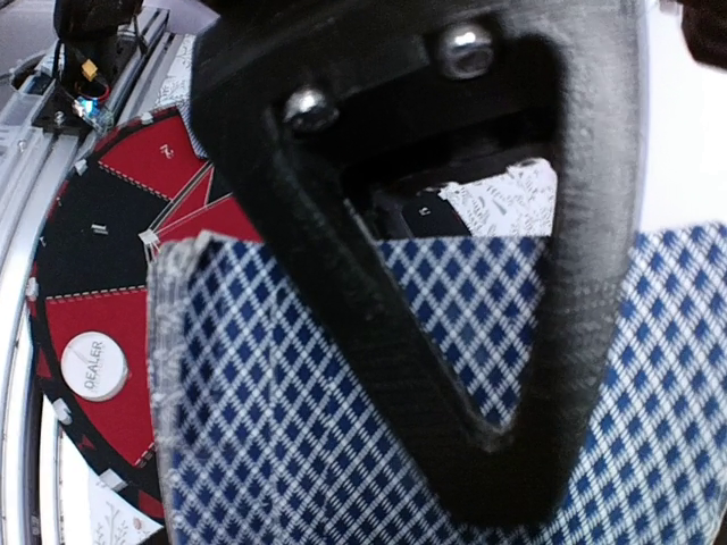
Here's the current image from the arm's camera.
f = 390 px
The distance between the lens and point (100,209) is 274 mm.
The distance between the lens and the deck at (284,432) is 56 mm.
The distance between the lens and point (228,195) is 345 mm.
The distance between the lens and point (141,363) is 236 mm.
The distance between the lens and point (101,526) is 170 mm.
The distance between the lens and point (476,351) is 52 mm.
